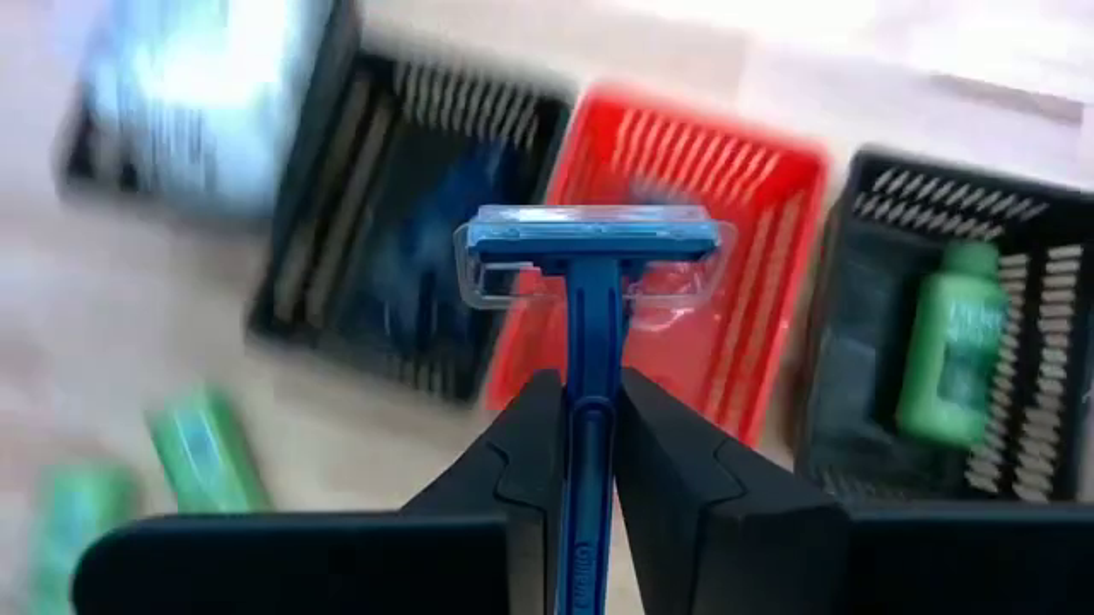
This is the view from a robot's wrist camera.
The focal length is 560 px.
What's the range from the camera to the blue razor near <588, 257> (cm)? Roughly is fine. 10 centimetres
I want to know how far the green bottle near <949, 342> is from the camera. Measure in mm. 263 millimetres
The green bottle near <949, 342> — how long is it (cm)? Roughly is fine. 10 centimetres
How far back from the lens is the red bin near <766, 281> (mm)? 262 millimetres
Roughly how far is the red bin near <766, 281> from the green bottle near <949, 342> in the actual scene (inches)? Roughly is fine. 4 inches
